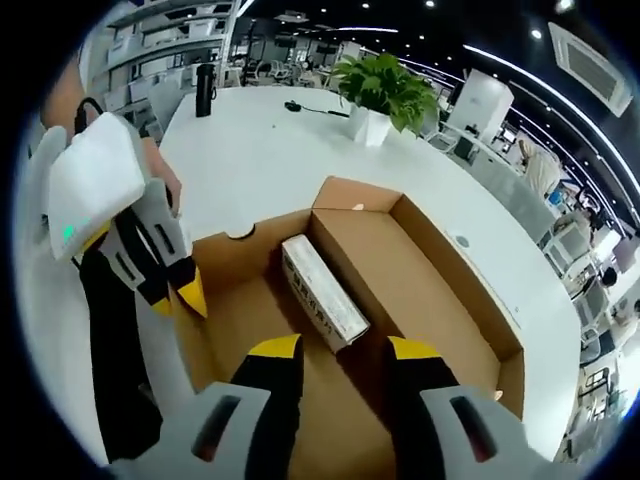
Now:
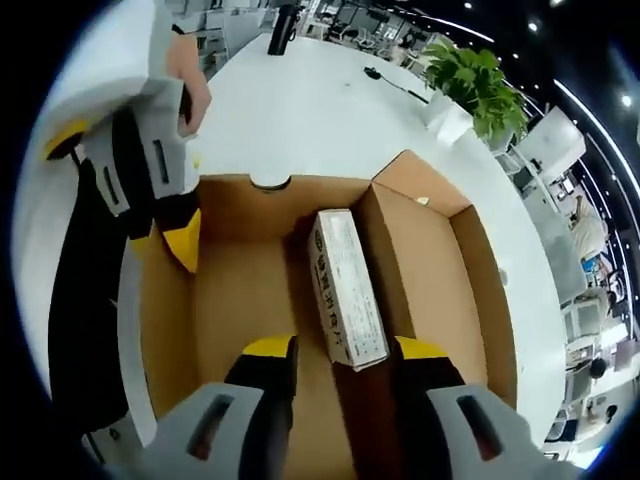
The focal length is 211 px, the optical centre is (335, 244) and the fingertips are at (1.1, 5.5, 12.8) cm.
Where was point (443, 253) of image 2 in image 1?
[392, 241]
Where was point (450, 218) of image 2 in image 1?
[389, 212]
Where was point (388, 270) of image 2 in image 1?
[347, 269]
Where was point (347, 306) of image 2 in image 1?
[325, 300]
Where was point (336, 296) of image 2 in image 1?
[315, 297]
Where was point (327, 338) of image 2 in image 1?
[323, 335]
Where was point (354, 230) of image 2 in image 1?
[311, 247]
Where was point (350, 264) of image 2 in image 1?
[317, 272]
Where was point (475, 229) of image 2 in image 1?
[413, 213]
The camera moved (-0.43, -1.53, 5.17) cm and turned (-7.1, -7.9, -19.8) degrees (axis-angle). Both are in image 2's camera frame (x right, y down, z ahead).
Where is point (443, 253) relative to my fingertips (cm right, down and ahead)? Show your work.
Same point in image 1: (392, 241)
Lens distortion: too large to triangulate
Estimated depth ≈ 18.6 cm
Right of the camera ≈ 10.4 cm
Down from the camera ≈ 0.9 cm
From the fingertips = (right, down, depth) - fingertips = (10.4, 0.9, 18.6) - (1.1, 5.5, 12.8) = (9.3, -4.6, 5.8) cm
Would the fingertips close on that exact spot? no
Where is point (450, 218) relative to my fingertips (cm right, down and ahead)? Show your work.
Same point in image 1: (389, 212)
Lens distortion: too large to triangulate
Estimated depth ≈ 24.1 cm
Right of the camera ≈ 14.7 cm
Down from the camera ≈ -3.4 cm
From the fingertips = (right, down, depth) - fingertips = (14.7, -3.4, 24.1) - (1.1, 5.5, 12.8) = (13.6, -8.9, 11.3) cm
Would the fingertips close on that exact spot? no
